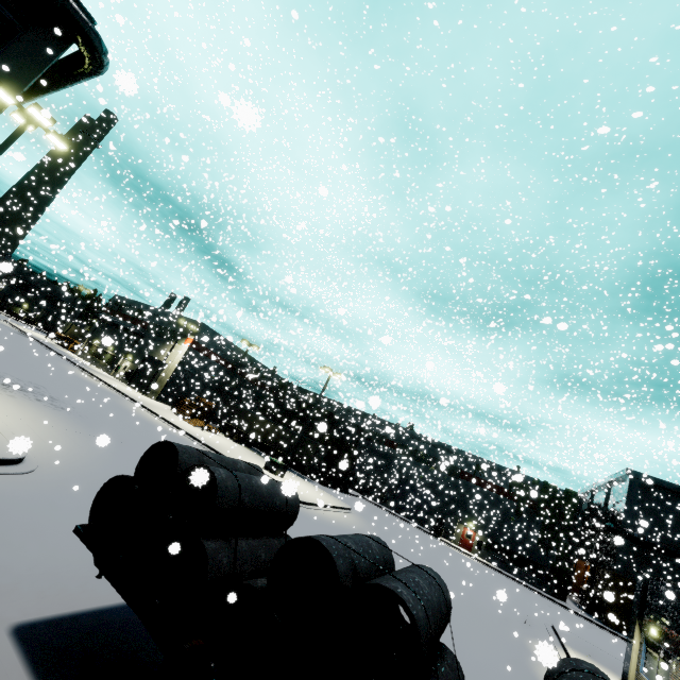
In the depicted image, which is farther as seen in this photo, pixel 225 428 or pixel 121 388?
pixel 225 428

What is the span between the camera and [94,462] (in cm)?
1249

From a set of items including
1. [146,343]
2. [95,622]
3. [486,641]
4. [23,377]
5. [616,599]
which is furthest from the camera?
[146,343]

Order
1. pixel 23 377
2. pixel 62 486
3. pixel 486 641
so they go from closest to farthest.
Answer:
pixel 62 486
pixel 486 641
pixel 23 377

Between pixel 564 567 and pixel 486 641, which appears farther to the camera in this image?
pixel 564 567

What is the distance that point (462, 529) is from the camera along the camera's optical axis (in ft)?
137

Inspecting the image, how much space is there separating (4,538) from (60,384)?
22.3m

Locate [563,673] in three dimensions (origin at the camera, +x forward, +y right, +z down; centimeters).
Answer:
(380, 250, 372)

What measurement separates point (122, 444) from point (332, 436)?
28.2m

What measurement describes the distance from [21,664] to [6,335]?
4638 cm

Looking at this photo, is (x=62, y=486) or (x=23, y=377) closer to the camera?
(x=62, y=486)

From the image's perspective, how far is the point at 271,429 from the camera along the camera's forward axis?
4050 cm

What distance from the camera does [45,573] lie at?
612cm

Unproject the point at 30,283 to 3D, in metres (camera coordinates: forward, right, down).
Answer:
(76.44, -69.63, -12.78)

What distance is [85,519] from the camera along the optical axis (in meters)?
8.49

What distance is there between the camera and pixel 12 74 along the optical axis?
40.7 feet

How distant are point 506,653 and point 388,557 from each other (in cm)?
1339

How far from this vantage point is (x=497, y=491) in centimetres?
4206

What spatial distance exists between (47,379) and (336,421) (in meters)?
30.6

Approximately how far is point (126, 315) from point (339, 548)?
58.2 m

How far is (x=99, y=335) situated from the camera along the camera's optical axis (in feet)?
171

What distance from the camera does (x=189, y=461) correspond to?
5.16 metres

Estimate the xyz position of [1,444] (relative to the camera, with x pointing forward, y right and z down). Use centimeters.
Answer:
(969, -964, 298)
